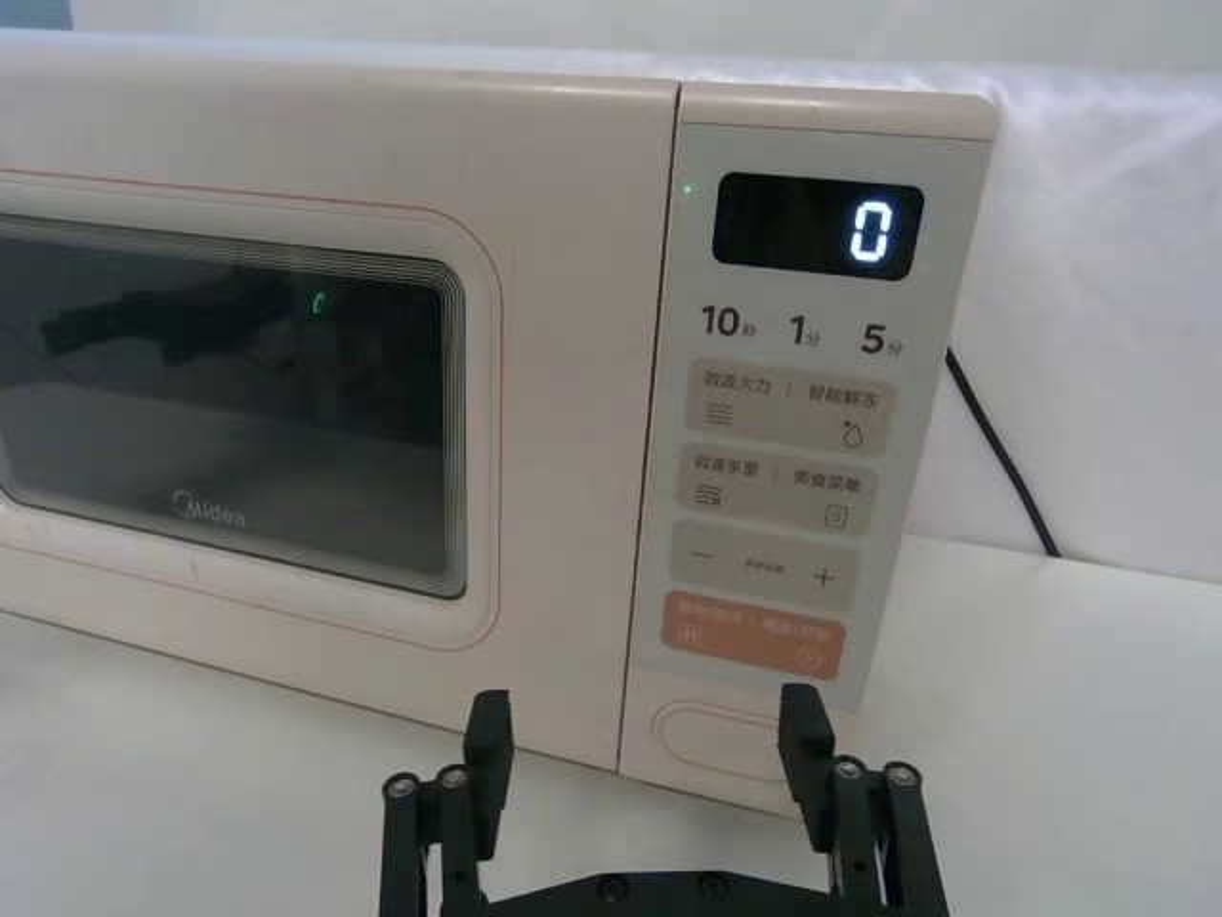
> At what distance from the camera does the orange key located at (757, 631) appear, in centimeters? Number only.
24.8
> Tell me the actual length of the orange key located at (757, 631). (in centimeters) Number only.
5.9
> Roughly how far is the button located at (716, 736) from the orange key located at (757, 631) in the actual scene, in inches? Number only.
1.8
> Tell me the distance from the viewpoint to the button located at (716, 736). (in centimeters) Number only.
26.7
